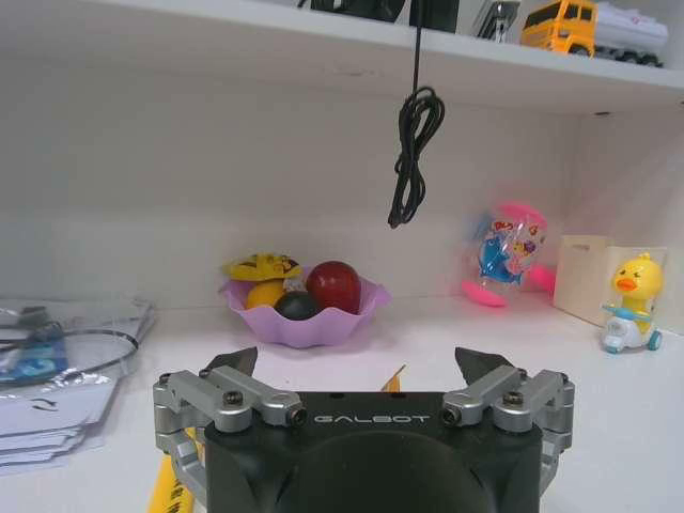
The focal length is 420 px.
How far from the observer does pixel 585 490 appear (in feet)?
0.955

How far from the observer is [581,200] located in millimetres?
749

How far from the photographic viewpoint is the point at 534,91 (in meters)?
0.558

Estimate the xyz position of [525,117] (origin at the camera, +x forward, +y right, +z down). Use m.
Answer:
(0.715, 0.324, -0.245)

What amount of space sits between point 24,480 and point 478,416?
0.306 m

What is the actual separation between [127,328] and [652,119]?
31.38 inches

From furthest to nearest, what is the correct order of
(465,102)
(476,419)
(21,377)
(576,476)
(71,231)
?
(465,102) > (71,231) > (21,377) > (576,476) > (476,419)

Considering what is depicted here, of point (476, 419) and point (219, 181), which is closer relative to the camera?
point (476, 419)

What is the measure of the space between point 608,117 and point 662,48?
0.137 m

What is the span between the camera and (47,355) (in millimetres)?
383

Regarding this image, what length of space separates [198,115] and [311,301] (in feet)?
0.983

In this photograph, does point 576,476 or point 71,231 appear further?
point 71,231

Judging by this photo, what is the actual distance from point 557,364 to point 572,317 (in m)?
0.202

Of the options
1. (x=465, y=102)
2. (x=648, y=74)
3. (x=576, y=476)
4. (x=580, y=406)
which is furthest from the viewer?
(x=465, y=102)

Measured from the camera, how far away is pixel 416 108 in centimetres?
36.7

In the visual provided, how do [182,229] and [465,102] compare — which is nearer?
[182,229]

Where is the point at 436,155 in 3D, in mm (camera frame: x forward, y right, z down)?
(682, 162, -170)

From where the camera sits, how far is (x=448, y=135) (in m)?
0.681

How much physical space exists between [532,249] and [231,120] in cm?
49.5

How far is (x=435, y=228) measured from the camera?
2.333ft

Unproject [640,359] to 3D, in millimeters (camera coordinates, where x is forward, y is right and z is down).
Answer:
(508, 373, 123)

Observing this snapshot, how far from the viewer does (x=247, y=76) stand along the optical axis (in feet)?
1.784

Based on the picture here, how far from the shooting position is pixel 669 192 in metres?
0.615
